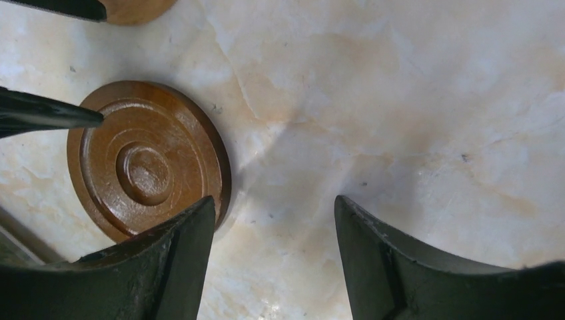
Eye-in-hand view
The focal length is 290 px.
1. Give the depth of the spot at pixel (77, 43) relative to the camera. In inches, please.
The camera sees the spot at pixel (77, 43) at a depth of 6.7 inches.
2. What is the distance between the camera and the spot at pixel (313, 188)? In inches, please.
In this image, the depth of the spot at pixel (313, 188) is roughly 6.0 inches.
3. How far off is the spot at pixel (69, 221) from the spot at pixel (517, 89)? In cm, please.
The estimated distance from the spot at pixel (69, 221) to the spot at pixel (517, 89) is 28.3 centimeters.
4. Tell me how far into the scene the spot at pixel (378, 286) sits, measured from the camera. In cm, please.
The camera sees the spot at pixel (378, 286) at a depth of 8.5 centimeters.
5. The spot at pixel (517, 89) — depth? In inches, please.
Along the camera's viewing axis, the spot at pixel (517, 89) is 4.7 inches out.
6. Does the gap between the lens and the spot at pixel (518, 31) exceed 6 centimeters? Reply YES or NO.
YES
